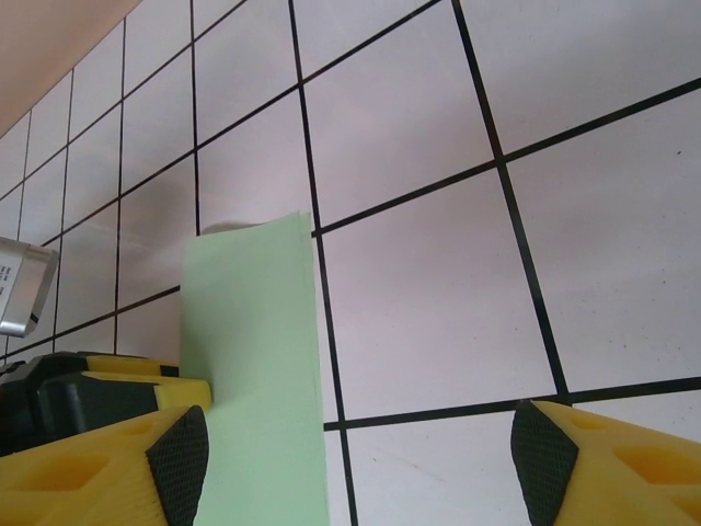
Input: Say the depth of the pale green paper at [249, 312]. Round it.
Output: about 25 cm
Input: State the lateral offset of the pale green paper with respect to the gripper tips. Round it.
Output: left: 6 cm
